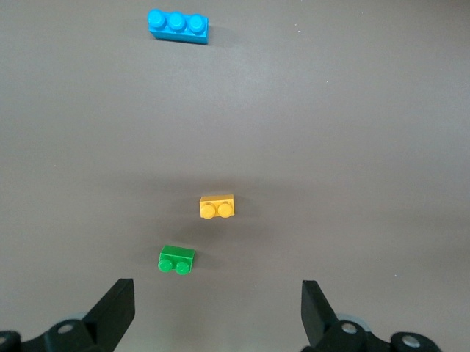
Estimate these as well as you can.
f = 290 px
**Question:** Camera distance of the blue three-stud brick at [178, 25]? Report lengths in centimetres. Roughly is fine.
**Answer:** Roughly 45 centimetres from the viewpoint.

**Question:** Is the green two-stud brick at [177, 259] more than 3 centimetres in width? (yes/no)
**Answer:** yes

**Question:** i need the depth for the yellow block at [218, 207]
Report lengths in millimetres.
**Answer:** I'd say 507 millimetres.

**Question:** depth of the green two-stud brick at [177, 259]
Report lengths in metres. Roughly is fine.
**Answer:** Approximately 0.53 metres.

